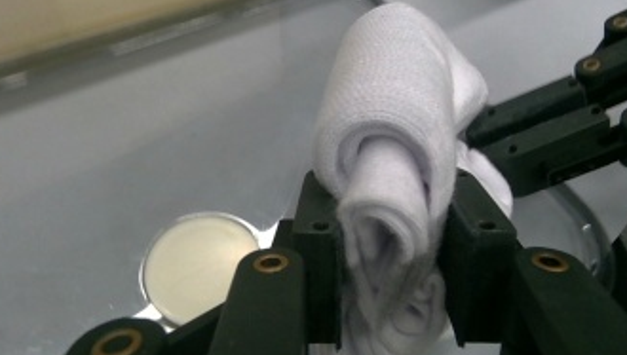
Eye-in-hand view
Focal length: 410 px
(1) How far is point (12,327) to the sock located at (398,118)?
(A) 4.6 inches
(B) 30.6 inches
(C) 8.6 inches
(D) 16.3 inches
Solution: (A) 4.6 inches
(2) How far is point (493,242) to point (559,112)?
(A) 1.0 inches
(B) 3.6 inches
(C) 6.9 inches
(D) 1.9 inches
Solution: (B) 3.6 inches
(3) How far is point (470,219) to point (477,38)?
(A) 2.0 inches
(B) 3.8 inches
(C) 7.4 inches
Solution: (C) 7.4 inches
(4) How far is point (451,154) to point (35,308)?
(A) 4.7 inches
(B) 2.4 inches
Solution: (A) 4.7 inches
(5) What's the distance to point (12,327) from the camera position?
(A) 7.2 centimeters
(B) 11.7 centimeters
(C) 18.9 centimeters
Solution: (B) 11.7 centimeters
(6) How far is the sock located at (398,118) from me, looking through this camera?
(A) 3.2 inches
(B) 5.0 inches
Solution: (A) 3.2 inches
